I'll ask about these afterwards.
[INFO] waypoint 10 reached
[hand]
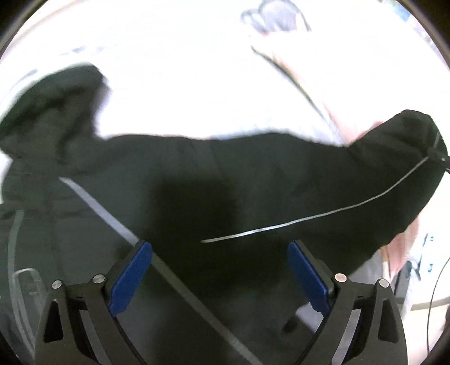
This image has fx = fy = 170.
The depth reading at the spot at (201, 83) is 28.8 cm.
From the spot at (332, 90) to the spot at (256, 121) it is 21.2 cm.
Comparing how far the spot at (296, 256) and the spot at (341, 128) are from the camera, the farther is the spot at (341, 128).
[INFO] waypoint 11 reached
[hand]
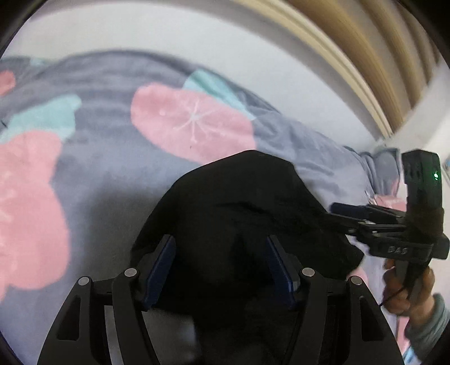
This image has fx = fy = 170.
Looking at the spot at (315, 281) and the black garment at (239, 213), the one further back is the black garment at (239, 213).
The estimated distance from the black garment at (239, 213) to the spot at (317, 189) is 24.5 cm.
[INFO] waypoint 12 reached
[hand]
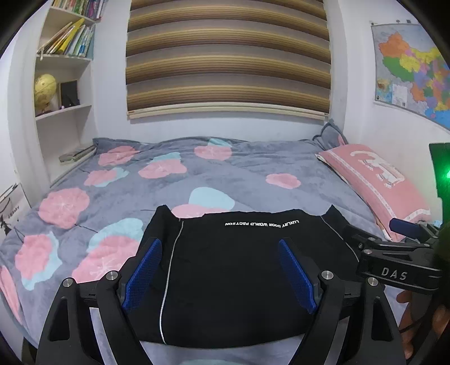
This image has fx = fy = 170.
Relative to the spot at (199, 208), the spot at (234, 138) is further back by 54.8 cm.
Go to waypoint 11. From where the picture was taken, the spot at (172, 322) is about 10.9 cm away.
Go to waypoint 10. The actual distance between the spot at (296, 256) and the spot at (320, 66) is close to 42.9 cm.
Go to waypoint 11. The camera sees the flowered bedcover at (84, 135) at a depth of 15.6 cm.
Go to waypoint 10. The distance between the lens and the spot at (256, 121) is 27.5 cm.
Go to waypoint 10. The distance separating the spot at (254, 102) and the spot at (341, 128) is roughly 19.7 cm.
